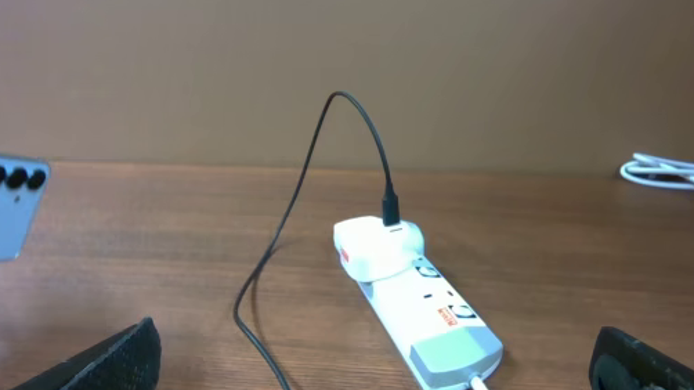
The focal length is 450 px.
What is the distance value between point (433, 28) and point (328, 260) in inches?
12.63

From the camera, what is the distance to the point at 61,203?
57.3cm

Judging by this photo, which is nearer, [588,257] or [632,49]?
[588,257]

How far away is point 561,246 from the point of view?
18.04 inches

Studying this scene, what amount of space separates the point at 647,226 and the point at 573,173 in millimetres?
149

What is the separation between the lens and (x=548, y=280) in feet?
1.35

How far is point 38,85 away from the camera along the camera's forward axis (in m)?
0.65

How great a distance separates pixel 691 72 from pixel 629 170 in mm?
145

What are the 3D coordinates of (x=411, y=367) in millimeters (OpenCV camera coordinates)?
(46, 122, 320)

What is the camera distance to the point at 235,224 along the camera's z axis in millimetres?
516

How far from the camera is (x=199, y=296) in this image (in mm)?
406

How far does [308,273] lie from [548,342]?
21.6 cm

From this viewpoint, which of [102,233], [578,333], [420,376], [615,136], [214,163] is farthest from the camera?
[214,163]

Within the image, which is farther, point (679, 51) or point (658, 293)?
point (679, 51)

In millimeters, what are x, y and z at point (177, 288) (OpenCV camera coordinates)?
(-152, 84, 417)

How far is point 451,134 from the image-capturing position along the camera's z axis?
2.027ft

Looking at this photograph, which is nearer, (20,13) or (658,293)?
(658,293)

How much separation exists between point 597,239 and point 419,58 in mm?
306

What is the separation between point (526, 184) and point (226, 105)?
0.43m

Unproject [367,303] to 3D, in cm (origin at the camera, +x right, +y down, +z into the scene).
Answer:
(1.8, 9.4, 39.1)

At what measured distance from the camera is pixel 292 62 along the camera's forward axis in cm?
59.6

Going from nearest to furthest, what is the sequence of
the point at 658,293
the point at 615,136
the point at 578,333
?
1. the point at 578,333
2. the point at 658,293
3. the point at 615,136

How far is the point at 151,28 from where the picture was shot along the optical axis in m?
0.60
